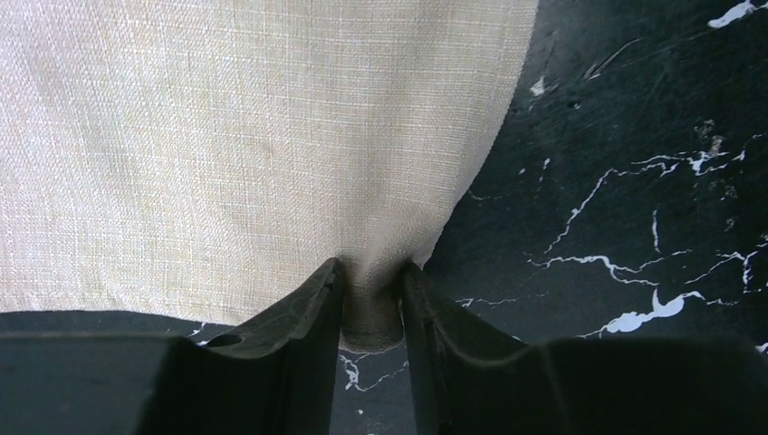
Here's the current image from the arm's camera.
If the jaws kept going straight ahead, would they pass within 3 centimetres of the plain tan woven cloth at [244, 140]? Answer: No
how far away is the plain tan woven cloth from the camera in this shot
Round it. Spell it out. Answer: Fourteen centimetres
